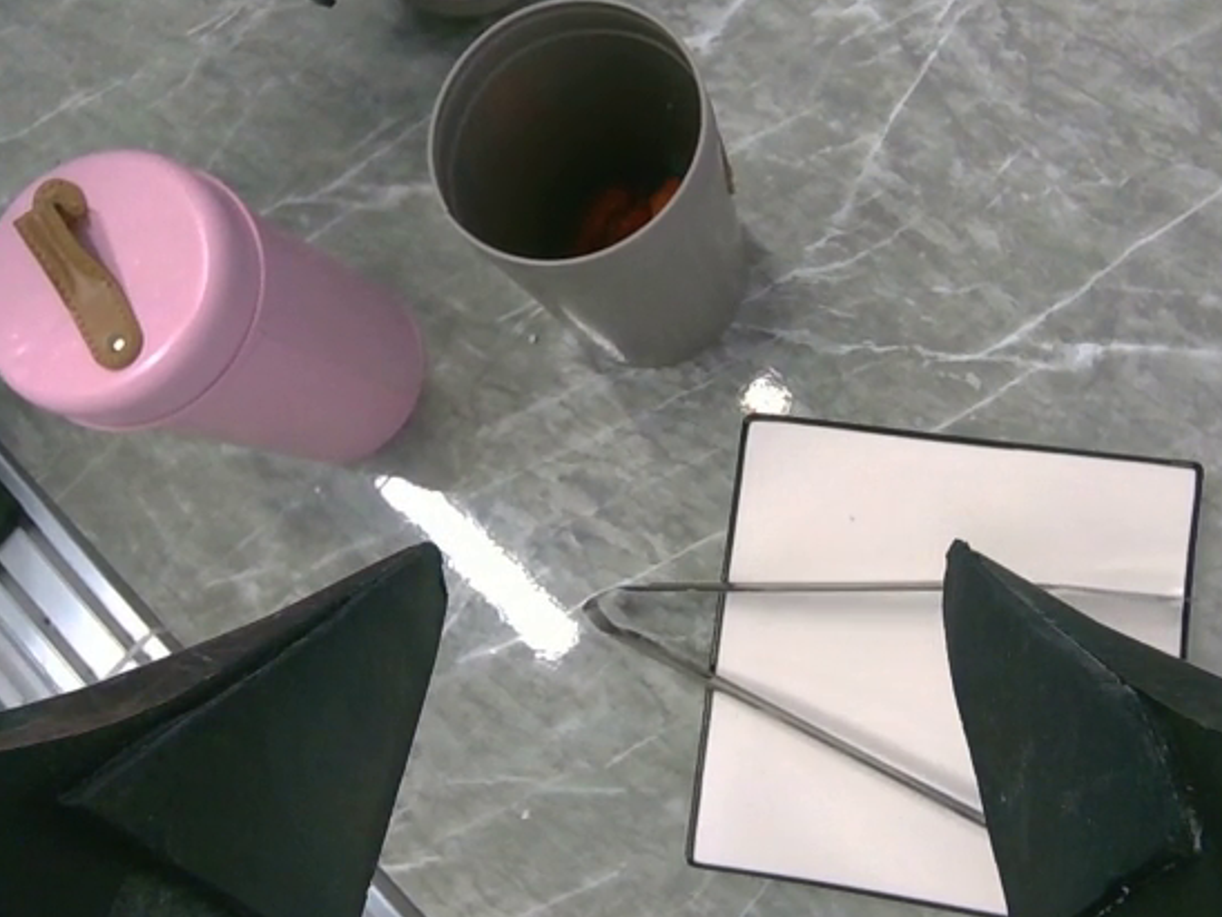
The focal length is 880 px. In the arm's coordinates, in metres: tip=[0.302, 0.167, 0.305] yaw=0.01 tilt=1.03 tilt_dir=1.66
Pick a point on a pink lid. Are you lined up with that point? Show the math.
Pink lid: pixel (170, 228)
Where the gripper would land, going straight down: (791, 579)
Error right in the image ≈ -0.220 m
Error up in the image ≈ 0.126 m
Image right, in the arm's axes = (cos(yaw), sin(yaw)) = (cos(0.01), sin(0.01)) = (1.000, 0.010)
Image up, in the arm's axes = (-sin(yaw), cos(yaw)) = (-0.010, 1.000)
Move = error right × image right + error up × image up = -0.220 × (1.000, 0.010) + 0.126 × (-0.010, 1.000) = (-0.221, 0.124) m
Target = tip + move = (0.302, 0.167) + (-0.221, 0.124) = (0.081, 0.291) m
Distance to move = √((-0.221)² + 0.124²) = 0.253 m
Lined up (within 0.02 m)? 0.253 ≥ 0.02, so no
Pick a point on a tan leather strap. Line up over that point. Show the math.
Tan leather strap: pixel (94, 300)
Where the gripper would land, going straight down: (791, 579)
Error right in the image ≈ -0.245 m
Error up in the image ≈ 0.098 m
Image right, in the arm's axes = (cos(yaw), sin(yaw)) = (cos(0.01), sin(0.01)) = (1.000, 0.010)
Image up, in the arm's axes = (-sin(yaw), cos(yaw)) = (-0.010, 1.000)
Move = error right × image right + error up × image up = -0.245 × (1.000, 0.010) + 0.098 × (-0.010, 1.000) = (-0.246, 0.096) m
Target = tip + move = (0.302, 0.167) + (-0.246, 0.096) = (0.056, 0.263) m
Distance to move = √((-0.246)² + 0.096²) = 0.264 m
Lined up to begin with (within 0.02 m)? 0.264 ≥ 0.02, so no
